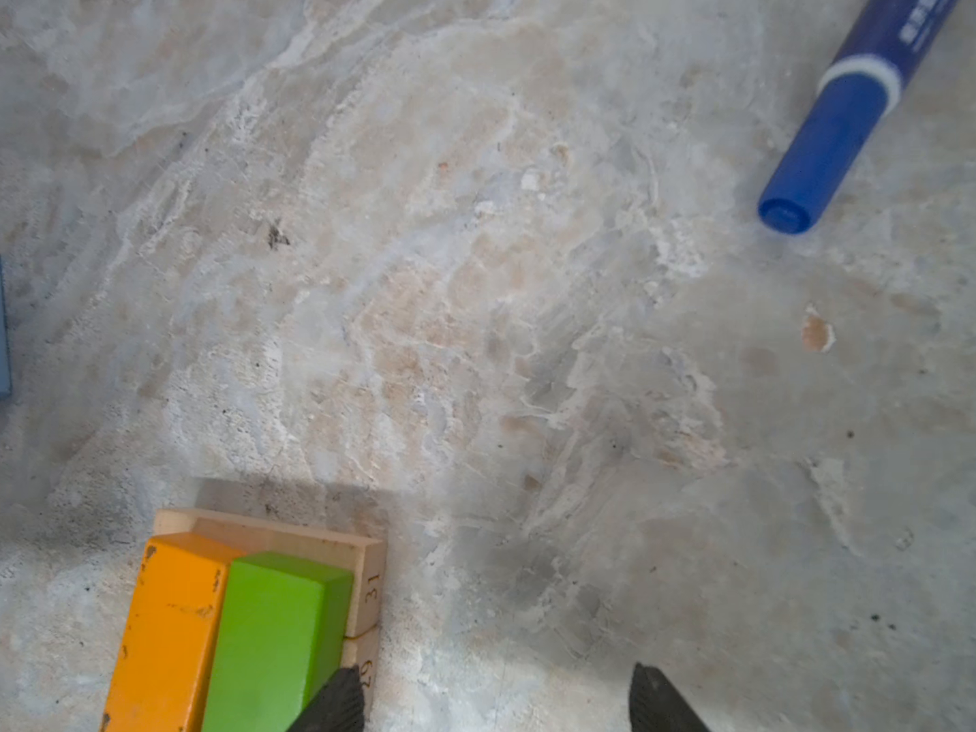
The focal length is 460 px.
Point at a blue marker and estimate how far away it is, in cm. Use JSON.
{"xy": [882, 50], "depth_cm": 11.1}
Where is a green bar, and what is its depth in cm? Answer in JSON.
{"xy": [287, 596], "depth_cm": 12.1}
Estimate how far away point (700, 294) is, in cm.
13.3
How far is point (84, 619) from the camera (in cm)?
16.9
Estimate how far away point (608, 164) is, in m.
0.142
